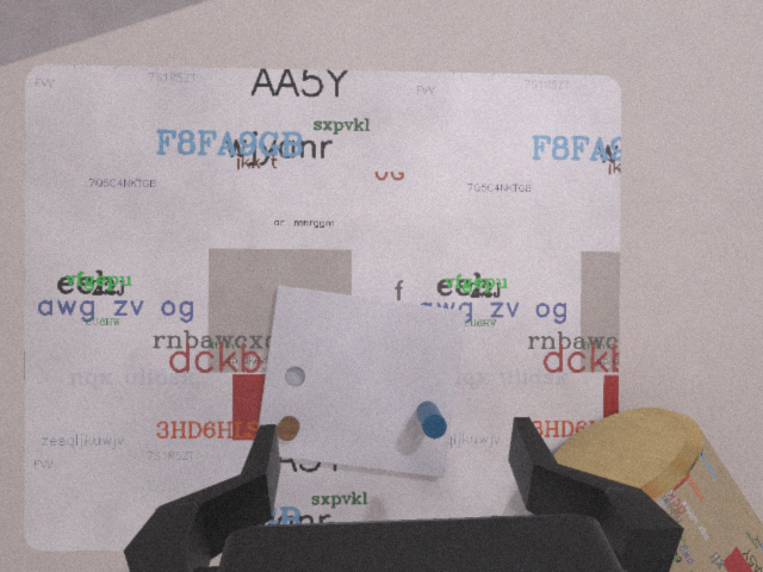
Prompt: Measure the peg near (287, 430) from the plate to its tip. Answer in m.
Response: 0.007 meters

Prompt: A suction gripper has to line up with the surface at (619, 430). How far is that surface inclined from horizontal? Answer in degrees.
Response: 90°

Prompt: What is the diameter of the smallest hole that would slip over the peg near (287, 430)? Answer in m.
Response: 0.010 meters

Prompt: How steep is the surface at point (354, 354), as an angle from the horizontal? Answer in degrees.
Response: 0°

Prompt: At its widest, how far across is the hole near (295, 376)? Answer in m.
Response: 0.010 meters

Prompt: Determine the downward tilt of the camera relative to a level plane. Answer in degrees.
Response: 88°

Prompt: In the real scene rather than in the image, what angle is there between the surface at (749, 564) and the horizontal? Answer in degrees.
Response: 22°

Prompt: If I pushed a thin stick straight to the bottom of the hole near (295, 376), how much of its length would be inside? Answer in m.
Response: 0.007 meters

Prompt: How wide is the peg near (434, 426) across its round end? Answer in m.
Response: 0.011 meters

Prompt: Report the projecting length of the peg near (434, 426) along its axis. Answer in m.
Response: 0.027 meters

